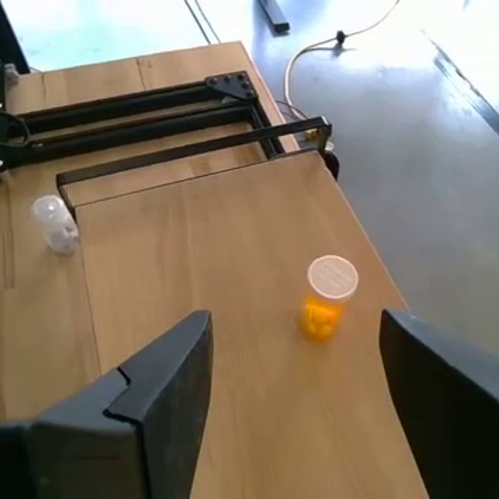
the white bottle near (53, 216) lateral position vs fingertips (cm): left 21.8
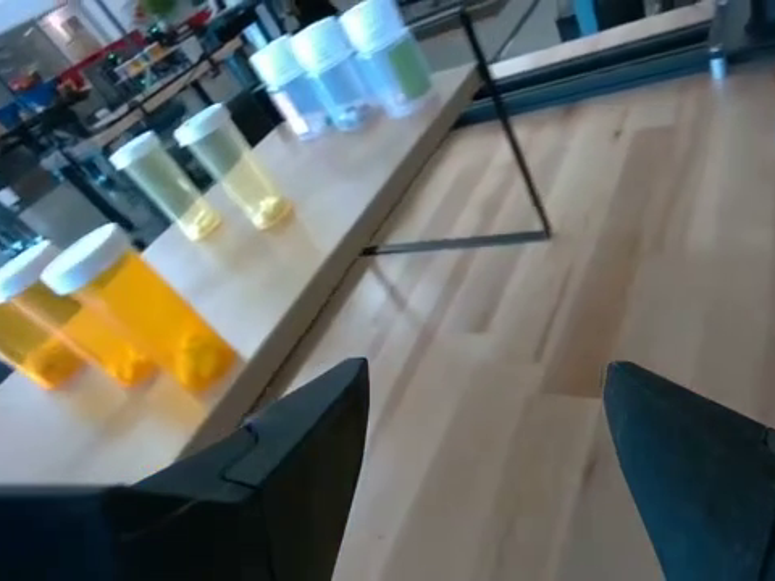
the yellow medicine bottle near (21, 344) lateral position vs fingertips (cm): left 21.1
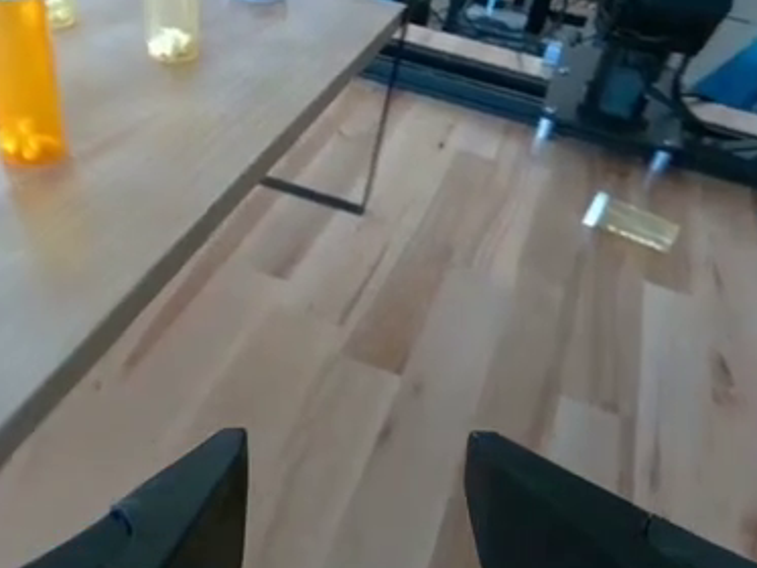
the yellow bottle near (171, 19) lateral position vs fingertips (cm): left 7.2
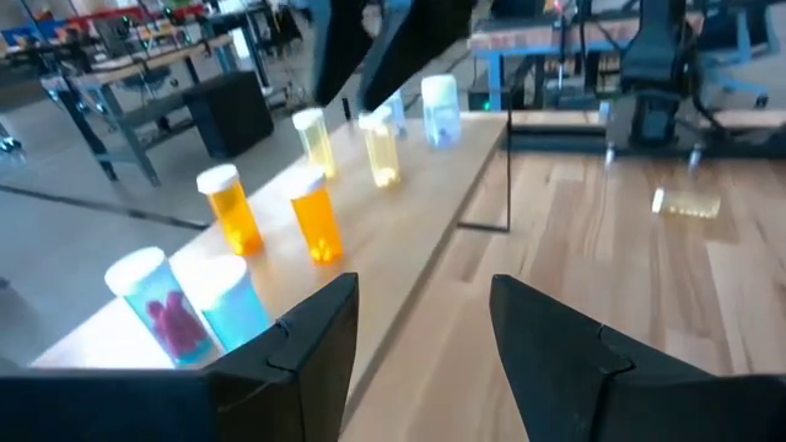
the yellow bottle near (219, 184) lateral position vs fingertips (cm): left 12.9
